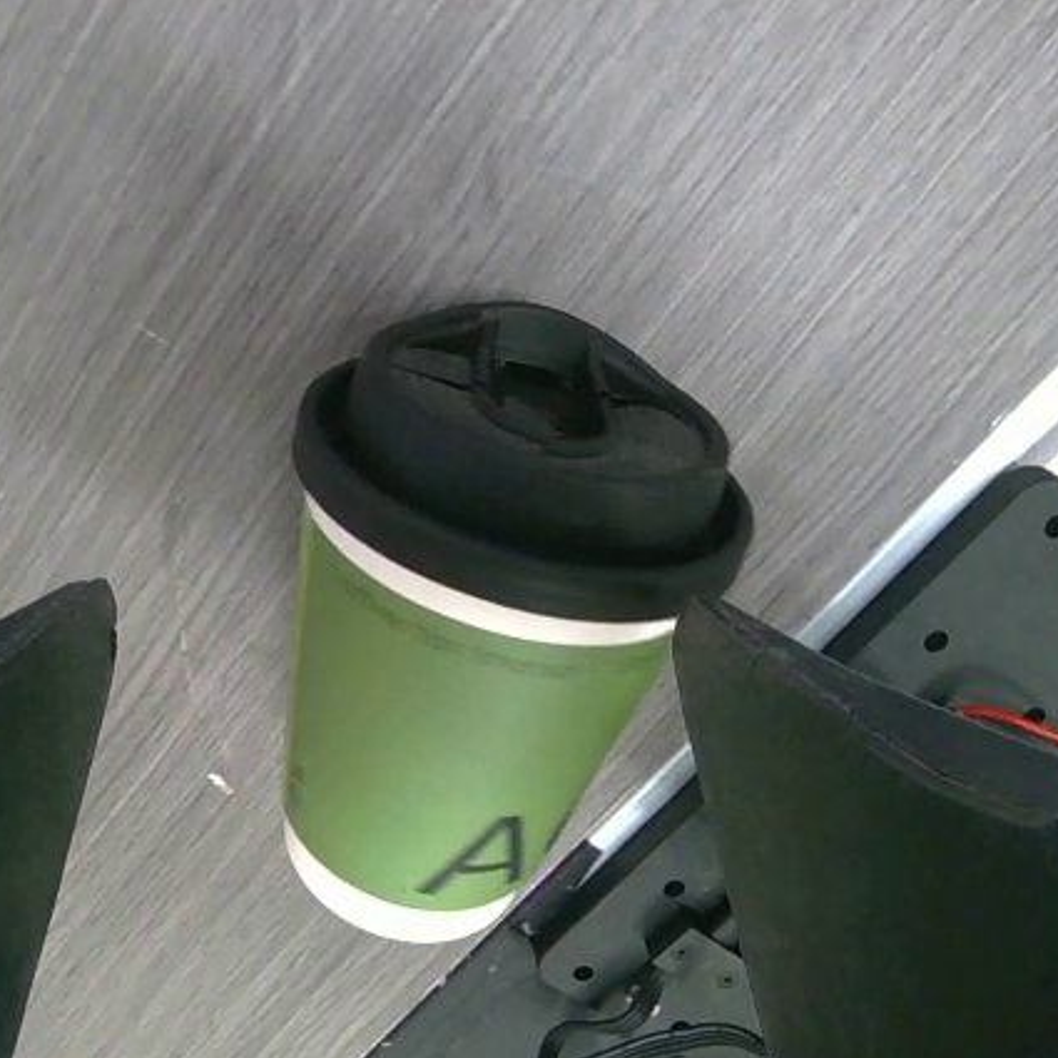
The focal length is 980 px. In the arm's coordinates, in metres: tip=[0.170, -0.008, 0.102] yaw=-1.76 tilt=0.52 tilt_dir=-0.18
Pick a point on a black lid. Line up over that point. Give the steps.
Black lid: pixel (496, 446)
Going straight down, the gripper lands at: (393, 592)
Offset right in the image ≈ 0.016 m
Offset up in the image ≈ 0.024 m
Image right, in the arm's axes = (cos(yaw), sin(yaw)) = (cos(-1.76), sin(-1.76)) = (-0.188, -0.982)
Image up, in the arm's axes = (-sin(yaw), cos(yaw)) = (0.982, -0.188)
Move = offset right × image right + offset up × image up = 0.016 × (-0.188, -0.982) + 0.024 × (0.982, -0.188) = (0.021, -0.020) m
New position = tip + move = (0.170, -0.008) + (0.021, -0.020) = (0.191, -0.028) m
Length of the move = √(0.021² + (-0.020)²) = 0.029 m
Already lined up (within 0.02 m)? 0.029 ≥ 0.02, so no
